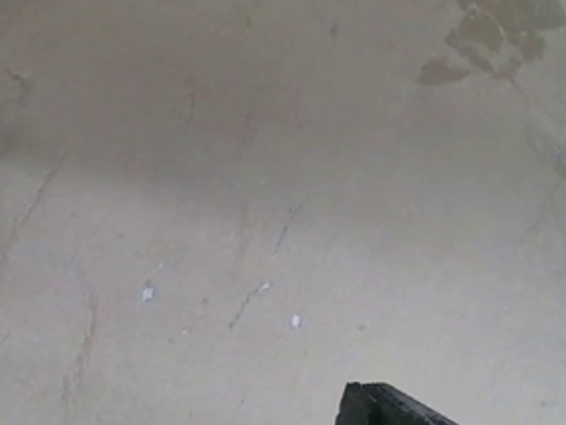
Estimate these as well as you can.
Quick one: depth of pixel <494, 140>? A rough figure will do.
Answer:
18 in
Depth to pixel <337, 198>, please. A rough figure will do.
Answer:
15 in
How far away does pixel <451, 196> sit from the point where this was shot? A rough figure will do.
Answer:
17 in
